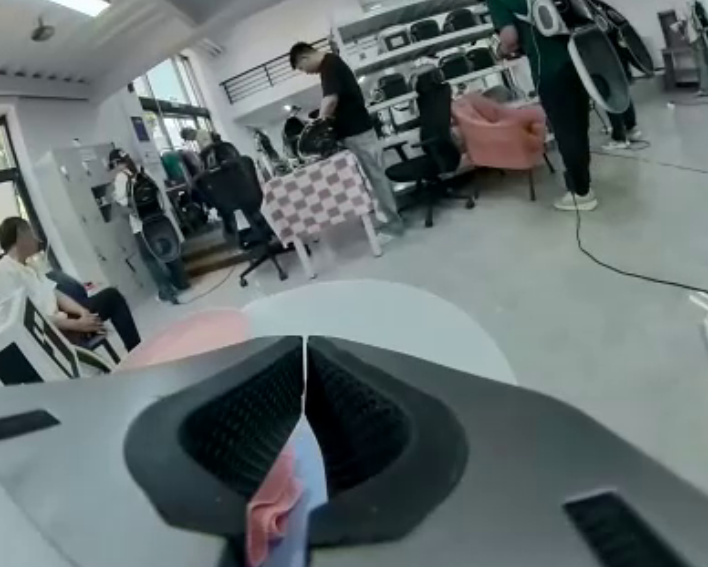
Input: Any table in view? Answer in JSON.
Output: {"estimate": true}
